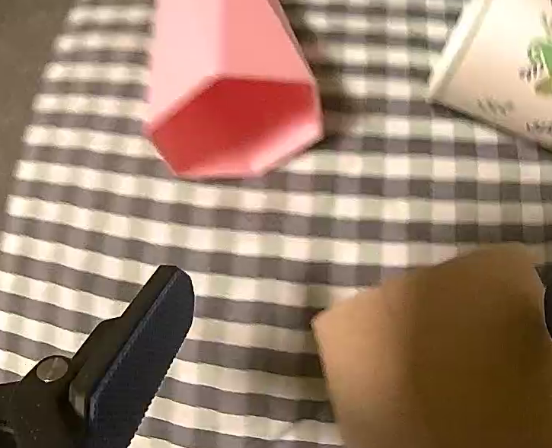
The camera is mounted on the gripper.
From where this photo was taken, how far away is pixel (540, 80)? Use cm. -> 14.0 centimeters.
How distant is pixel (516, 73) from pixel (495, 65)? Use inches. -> 0.3 inches.
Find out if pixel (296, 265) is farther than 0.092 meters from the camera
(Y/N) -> Y.
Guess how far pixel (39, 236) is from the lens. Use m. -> 0.208 meters.
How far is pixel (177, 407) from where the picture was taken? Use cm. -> 18.2 centimeters.
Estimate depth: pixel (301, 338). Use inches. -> 7.2 inches.
